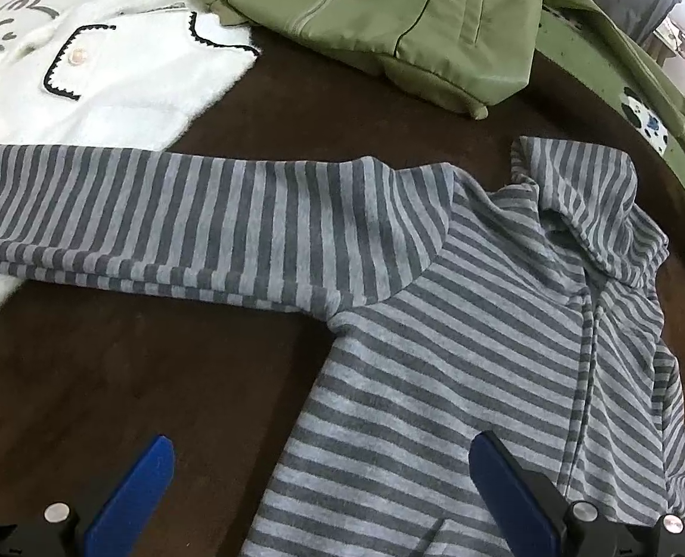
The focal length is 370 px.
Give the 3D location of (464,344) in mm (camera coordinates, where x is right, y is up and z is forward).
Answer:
(91, -47, 260)

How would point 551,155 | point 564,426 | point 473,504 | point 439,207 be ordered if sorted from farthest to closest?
point 551,155
point 439,207
point 564,426
point 473,504

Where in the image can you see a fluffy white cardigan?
[43,88]

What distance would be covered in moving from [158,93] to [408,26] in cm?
29.5

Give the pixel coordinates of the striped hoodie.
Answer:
(472, 409)

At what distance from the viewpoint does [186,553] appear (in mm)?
162

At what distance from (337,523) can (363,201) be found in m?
0.228

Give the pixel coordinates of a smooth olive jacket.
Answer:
(382, 11)

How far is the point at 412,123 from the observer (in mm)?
369

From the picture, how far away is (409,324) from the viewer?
0.255 metres

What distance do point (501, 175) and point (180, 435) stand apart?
38.6 cm

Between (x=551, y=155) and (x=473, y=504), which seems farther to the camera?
(x=551, y=155)

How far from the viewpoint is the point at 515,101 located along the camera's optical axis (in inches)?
17.64

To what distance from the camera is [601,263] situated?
1.038 ft

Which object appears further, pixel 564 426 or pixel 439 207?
pixel 439 207

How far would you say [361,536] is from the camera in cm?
18.6

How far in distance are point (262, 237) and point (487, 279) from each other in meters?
0.183

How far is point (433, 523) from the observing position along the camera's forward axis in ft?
0.656

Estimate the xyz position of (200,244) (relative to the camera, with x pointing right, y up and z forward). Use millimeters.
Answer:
(-100, 26, 246)

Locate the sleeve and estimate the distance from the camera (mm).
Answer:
(180, 225), 250 mm

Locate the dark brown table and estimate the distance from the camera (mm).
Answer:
(96, 385), 195 mm

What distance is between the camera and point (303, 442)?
0.665 feet
